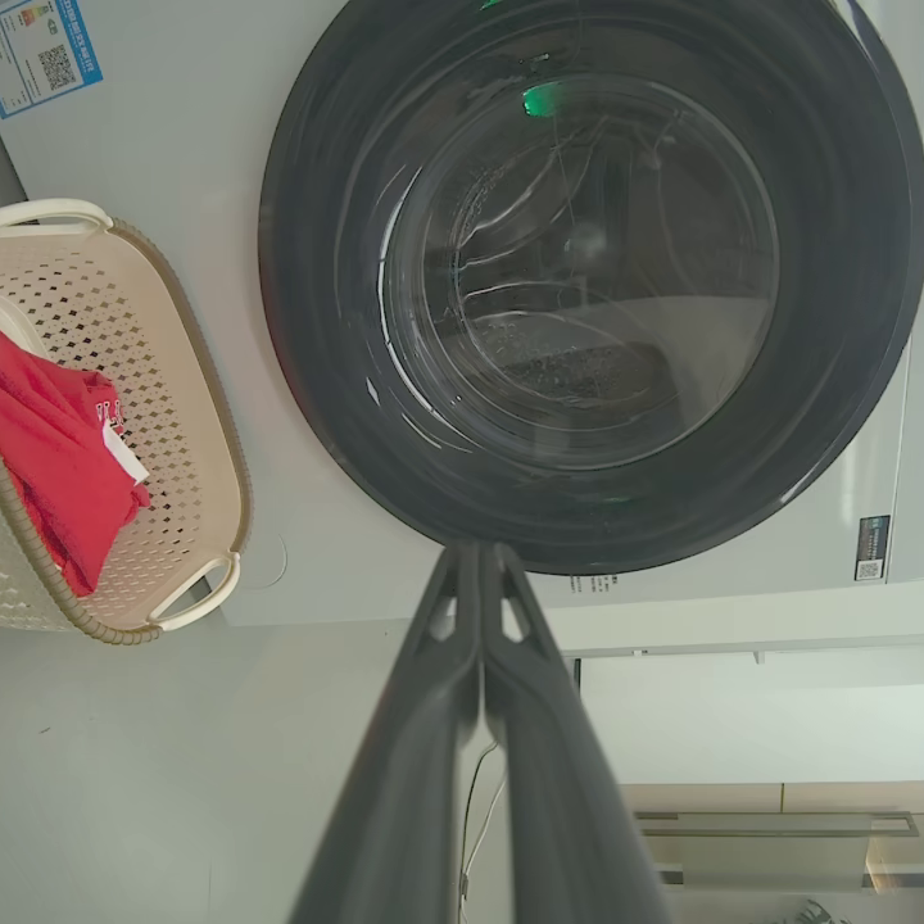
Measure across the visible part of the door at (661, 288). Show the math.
Real size ≈ 47.3 cm
Endpoints: (261, 288), (922, 288)
Size in the image = 922 - 261 = 661 px
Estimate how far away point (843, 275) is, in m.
0.429
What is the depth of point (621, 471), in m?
0.544
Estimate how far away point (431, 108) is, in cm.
42.7
